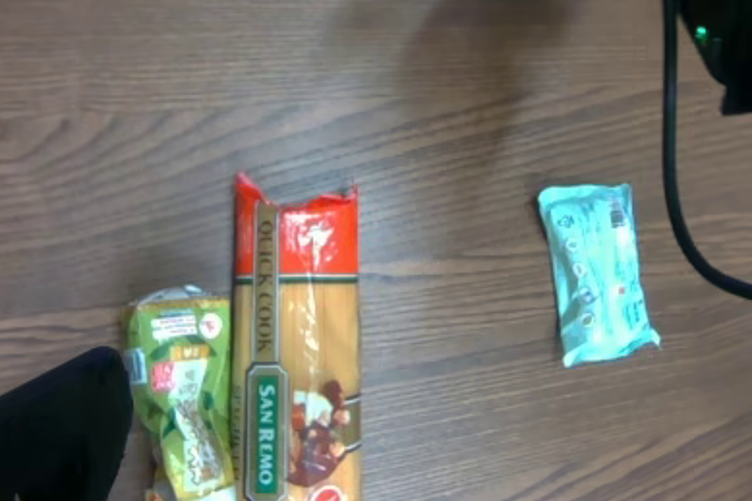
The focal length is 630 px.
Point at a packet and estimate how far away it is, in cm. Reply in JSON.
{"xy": [607, 331], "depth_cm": 47.2}
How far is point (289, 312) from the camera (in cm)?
38.1
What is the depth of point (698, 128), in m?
0.554
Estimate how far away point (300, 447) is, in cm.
36.8
